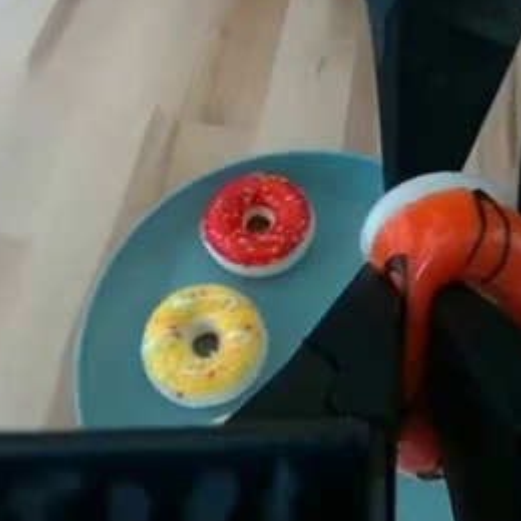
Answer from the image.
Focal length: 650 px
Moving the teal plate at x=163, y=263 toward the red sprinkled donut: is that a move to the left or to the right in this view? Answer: right
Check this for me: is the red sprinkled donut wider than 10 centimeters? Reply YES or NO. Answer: NO
